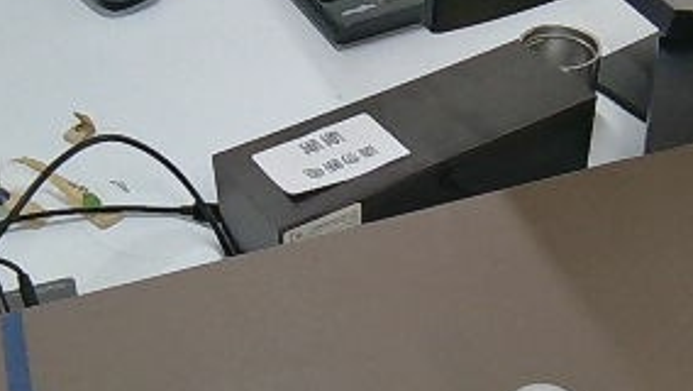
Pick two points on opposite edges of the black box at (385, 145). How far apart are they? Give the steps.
Real size: about 23.8 cm
Endpoints: (218, 188), (594, 93)
Size in the image = sqrt((594 - 218)^2 + (188 - 93)^2) = 388 px
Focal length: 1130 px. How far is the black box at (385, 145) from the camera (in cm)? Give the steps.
Depth = focal length * real size / size in the image = 1130 * 23.8 / 388 = 69.3 cm
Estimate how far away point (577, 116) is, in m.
0.70
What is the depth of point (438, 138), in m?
0.67
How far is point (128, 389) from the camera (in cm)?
48.1
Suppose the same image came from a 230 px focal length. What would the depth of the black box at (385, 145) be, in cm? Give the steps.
Depth = focal length * real size / size in the image = 230 * 23.8 / 388 = 14.1 cm
